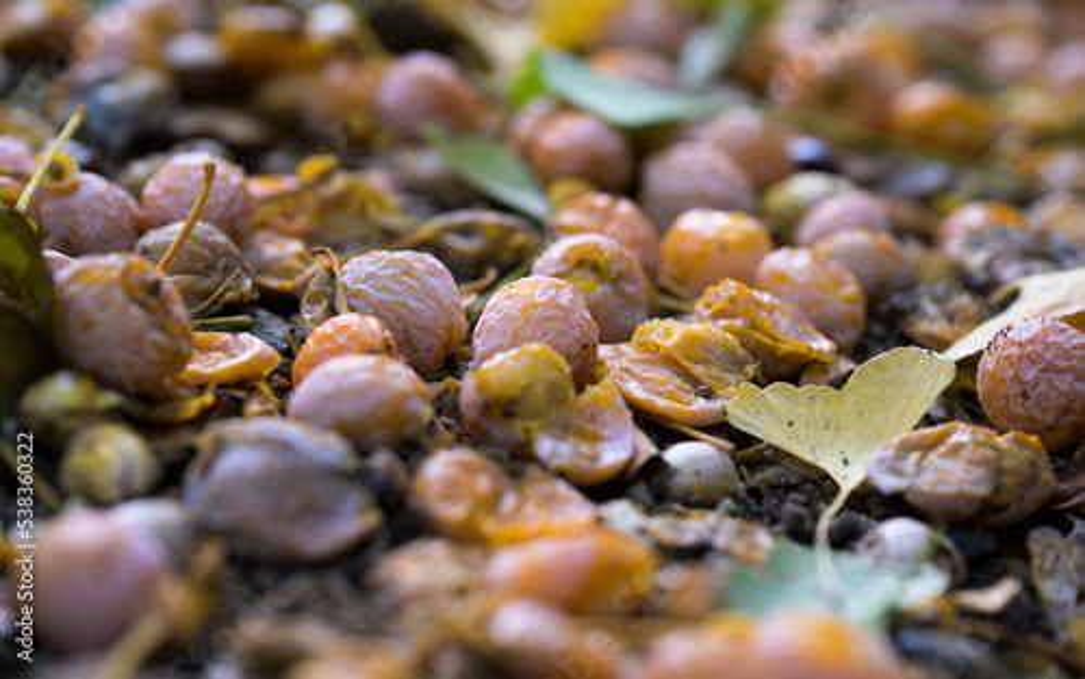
width of the twig at column 48, row 159, in cm? Tell me briefly.
Just about 0.2 centimeters.
What depth does the camera see the twig at column 48, row 159 at, in cm? Tell me briefly.
Approximately 27.8 centimeters.
For this image, determine the depth of the green leaf at column 810, row 595. Use cm. Tell me briefly.
About 23.5 centimeters from the camera.
Need depth of the fruit skin at column 278, row 491 from the camera. Use cm. Tell me briefly.
Close to 23.3 centimeters.
Tell me how long the fruit skin at column 278, row 491 is, end to end. Use cm. Tell me briefly.
About 3.0 centimeters, I think.
